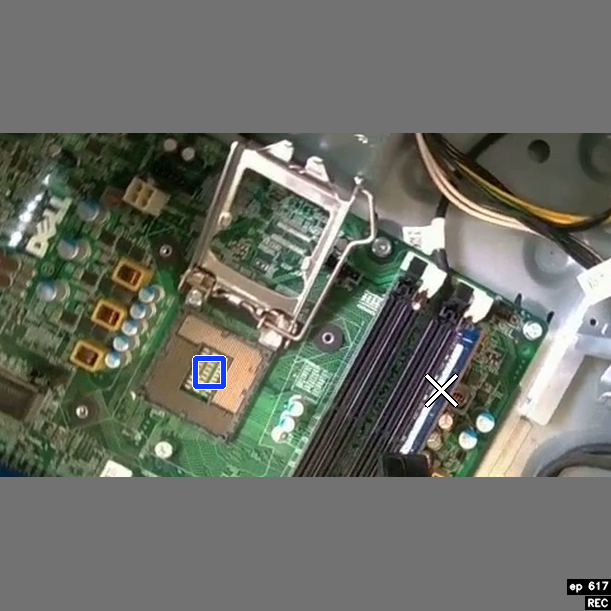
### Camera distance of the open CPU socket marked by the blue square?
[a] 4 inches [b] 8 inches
b

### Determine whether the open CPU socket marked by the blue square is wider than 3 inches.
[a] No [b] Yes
a

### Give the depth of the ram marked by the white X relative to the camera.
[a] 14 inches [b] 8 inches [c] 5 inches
b

